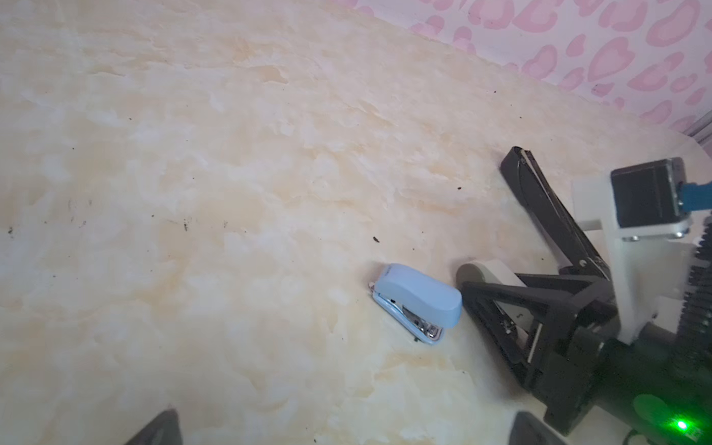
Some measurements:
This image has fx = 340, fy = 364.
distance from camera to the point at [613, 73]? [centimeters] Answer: About 66.8 centimeters.
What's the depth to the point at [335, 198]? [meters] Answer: About 0.299 meters.
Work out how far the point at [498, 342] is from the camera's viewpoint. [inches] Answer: About 10.1 inches.
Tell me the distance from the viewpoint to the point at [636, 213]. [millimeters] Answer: About 184 millimeters.
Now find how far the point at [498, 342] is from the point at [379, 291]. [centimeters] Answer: About 9.7 centimeters.
